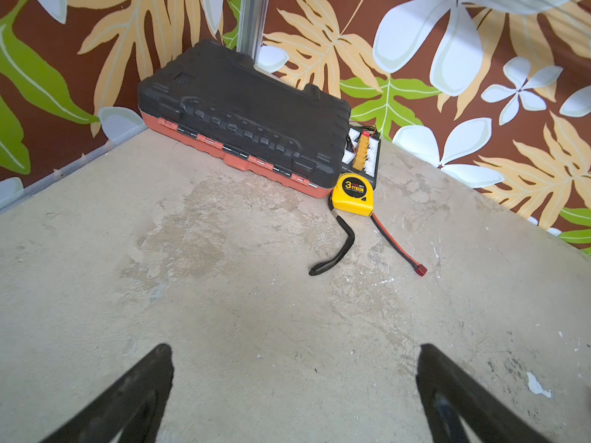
how far from the yellow tape measure @ <352, 197> are the gripper tips right now

26.8 centimetres from the fingertips.

If we only count the gripper's forward direction, how far is the black plastic tool case @ <209, 96> from the fingertips?

About 28.6 centimetres, forward only.

Can you see if the black plastic tool case @ <209, 96> is left of the fingertips? (yes/no)

Yes.

Which direction along the image's vertical axis must the gripper shift to point at the black plastic tool case @ <209, 96>?

It's up.

